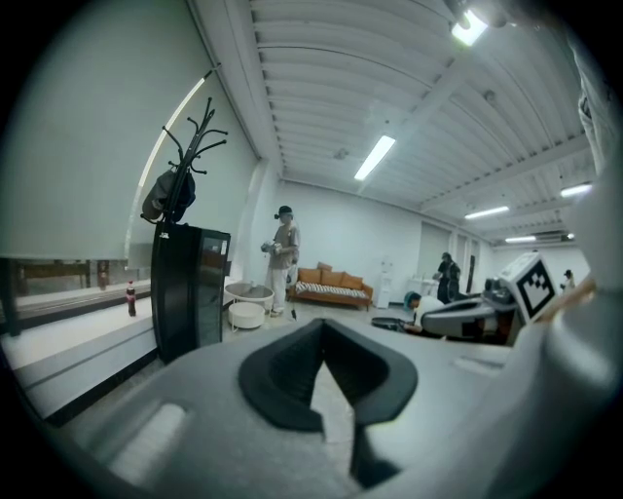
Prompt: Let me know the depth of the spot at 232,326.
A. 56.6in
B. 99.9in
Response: A

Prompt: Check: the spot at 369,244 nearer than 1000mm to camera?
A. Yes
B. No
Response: B

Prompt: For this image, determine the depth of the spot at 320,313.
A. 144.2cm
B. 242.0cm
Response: B

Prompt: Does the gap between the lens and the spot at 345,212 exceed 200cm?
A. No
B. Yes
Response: B

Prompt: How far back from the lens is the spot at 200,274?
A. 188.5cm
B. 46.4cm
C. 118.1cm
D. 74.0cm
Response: D

